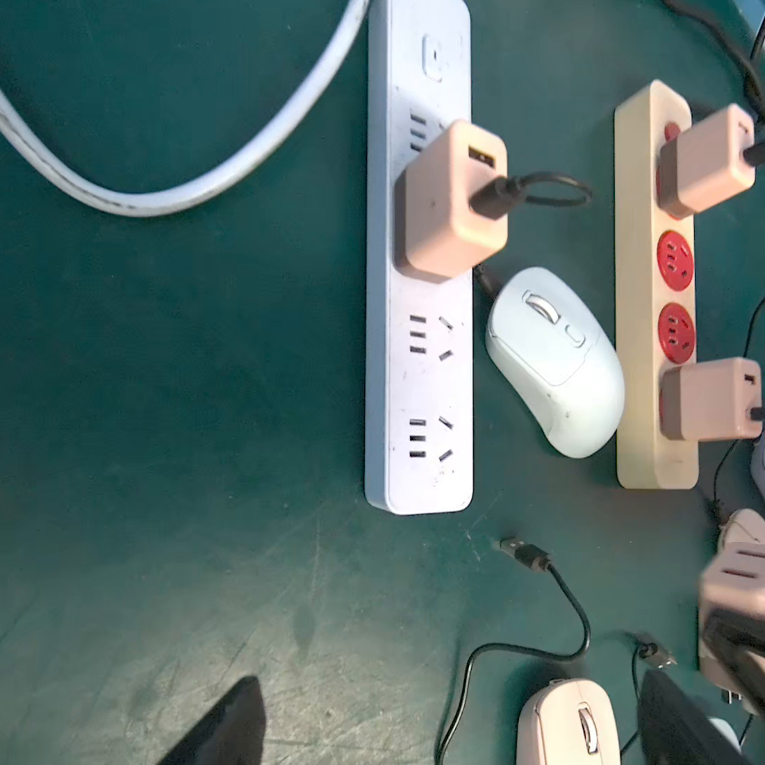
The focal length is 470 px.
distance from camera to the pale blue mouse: 9.3in.
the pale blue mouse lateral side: Right.
